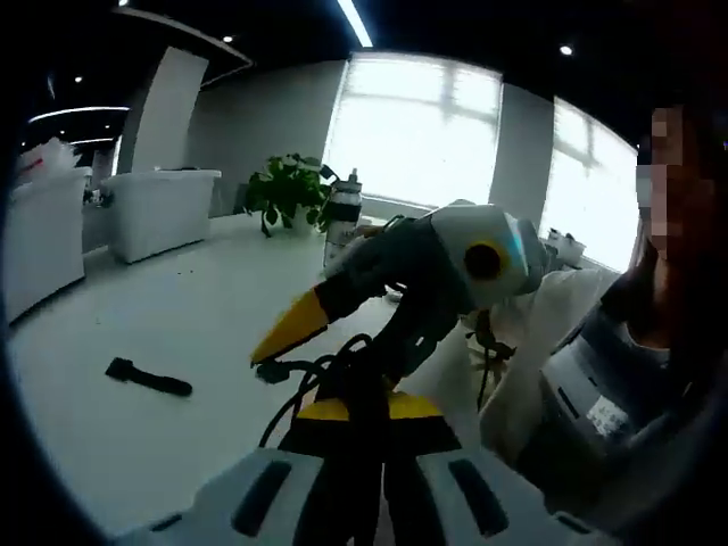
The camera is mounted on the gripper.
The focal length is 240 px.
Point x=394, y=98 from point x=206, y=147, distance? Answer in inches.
About 107.5 in.
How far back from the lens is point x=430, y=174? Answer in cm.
About 217.2 cm.
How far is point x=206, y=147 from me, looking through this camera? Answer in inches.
About 99.4 in.
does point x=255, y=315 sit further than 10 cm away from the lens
Yep.
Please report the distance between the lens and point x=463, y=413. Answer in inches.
About 8.3 in.
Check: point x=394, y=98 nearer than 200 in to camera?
Yep.
